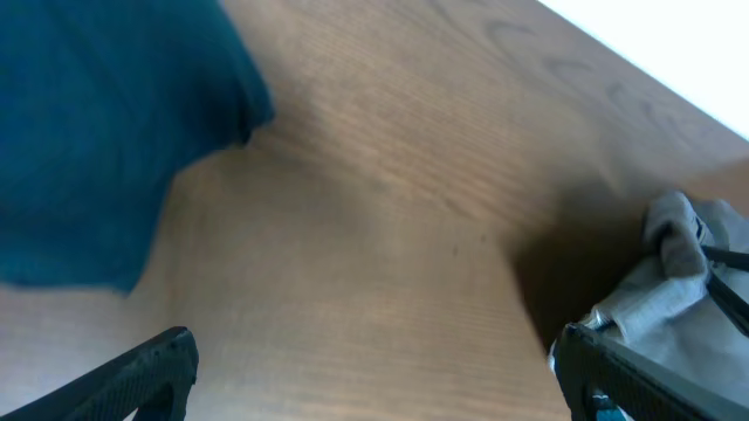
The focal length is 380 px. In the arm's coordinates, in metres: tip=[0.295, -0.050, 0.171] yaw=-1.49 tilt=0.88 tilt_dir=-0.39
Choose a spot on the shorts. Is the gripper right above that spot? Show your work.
Shorts: at (667, 305)
Where the gripper would land: (239, 332)
Error right in the image ~ 0.314 m
Error up in the image ~ 0.024 m
Image right, in the arm's axes = (cos(yaw), sin(yaw)) = (cos(-1.49), sin(-1.49)) = (0.081, -0.997)
Image up, in the arm's axes = (-sin(yaw), cos(yaw)) = (0.997, 0.081)
Move = error right * image right + error up * image up = 0.314 * (0.081, -0.997) + 0.024 * (0.997, 0.081) = (0.049, -0.311) m
New position = tip + move = (0.295, -0.050) + (0.049, -0.311) = (0.344, -0.361) m
Length of the move = sqrt(0.049**2 + (-0.311)**2) = 0.315 m
Lined up (within 0.02 m)? 0.315 >= 0.02, so no
